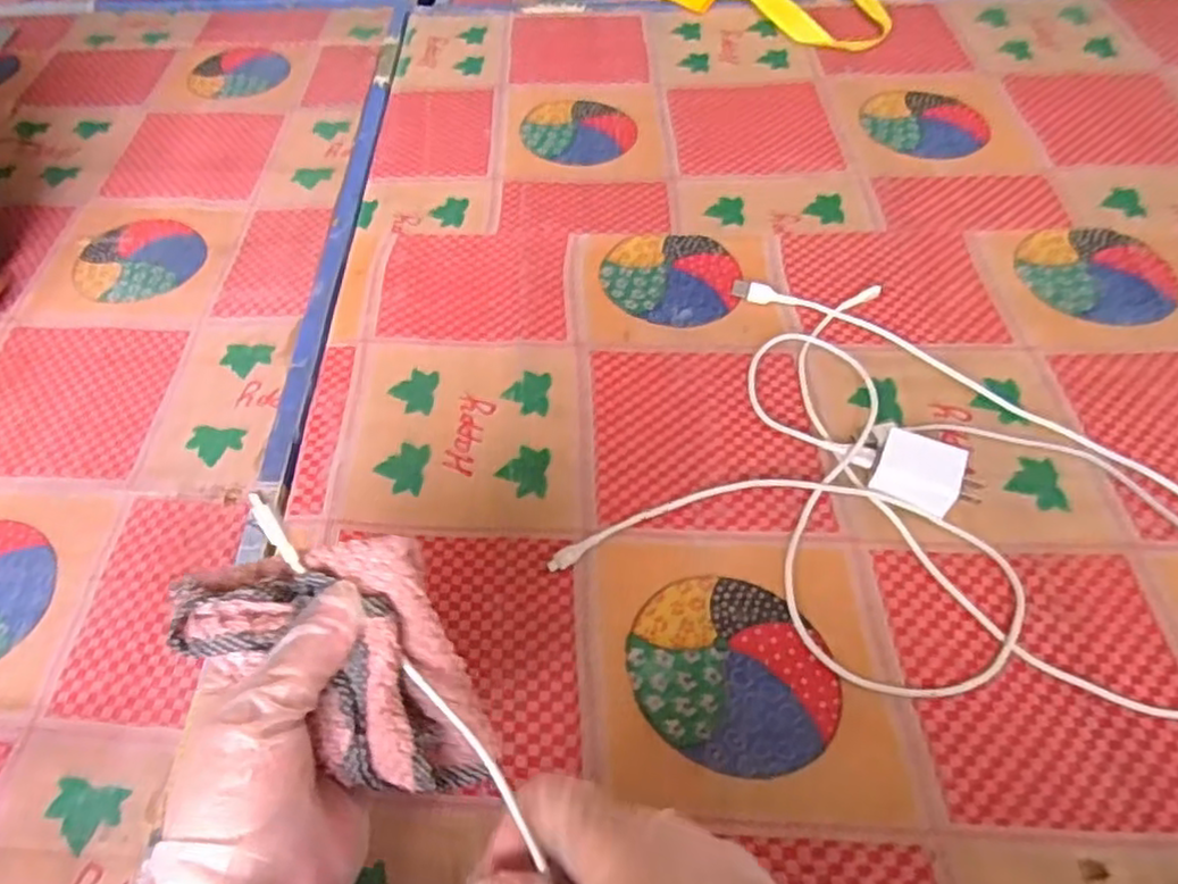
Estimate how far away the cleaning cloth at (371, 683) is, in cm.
32.1
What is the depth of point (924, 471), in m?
0.468
